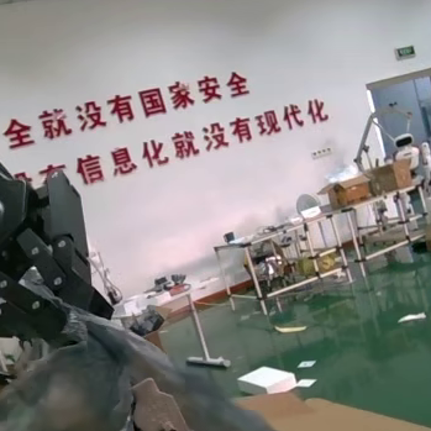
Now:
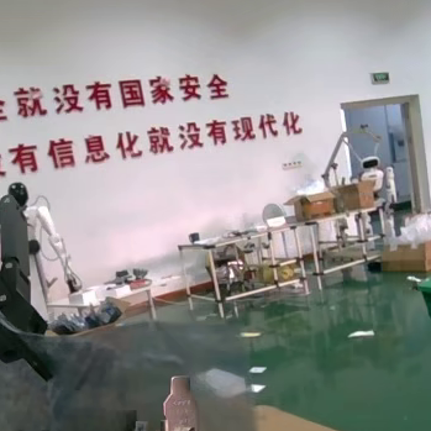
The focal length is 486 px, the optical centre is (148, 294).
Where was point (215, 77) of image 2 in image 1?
[234, 75]
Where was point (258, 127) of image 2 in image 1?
[283, 119]
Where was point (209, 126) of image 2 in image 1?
[233, 125]
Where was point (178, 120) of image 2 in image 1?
[201, 122]
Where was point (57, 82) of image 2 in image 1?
[78, 101]
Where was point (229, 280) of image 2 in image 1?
[268, 277]
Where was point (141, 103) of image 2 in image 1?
[162, 110]
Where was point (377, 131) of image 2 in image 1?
[407, 107]
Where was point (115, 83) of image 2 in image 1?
[135, 94]
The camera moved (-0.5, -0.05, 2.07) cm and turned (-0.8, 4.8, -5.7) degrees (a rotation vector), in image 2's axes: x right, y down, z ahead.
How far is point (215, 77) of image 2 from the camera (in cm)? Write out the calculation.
In image 1: (234, 75)
Lens distortion: small
With the camera's turn undone = (234, 75) rotated by (0.8, -4.8, 5.7) degrees = (214, 77)
Shift in x = 214 - 215 = -1 px, too small to triangulate
Estimated depth ~ 516.7 cm
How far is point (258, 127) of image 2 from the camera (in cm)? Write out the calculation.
In image 1: (283, 119)
Lens distortion: small
With the camera's turn undone = (283, 119) rotated by (0.8, -4.8, 5.7) degrees = (257, 127)
Shift in x = 257 - 258 = -1 px, too small to triangulate
Estimated depth ~ 544.8 cm
